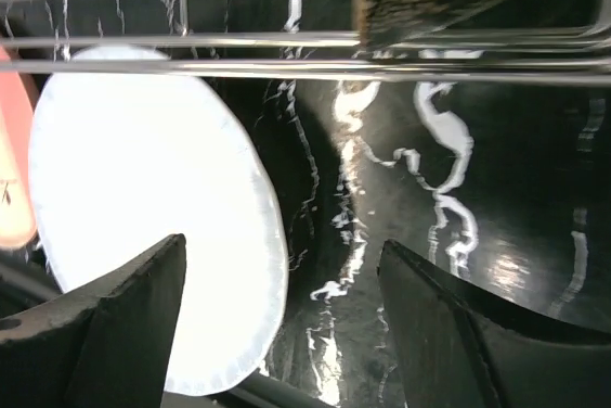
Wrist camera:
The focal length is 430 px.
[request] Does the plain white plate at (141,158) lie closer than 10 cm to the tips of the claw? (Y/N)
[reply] N
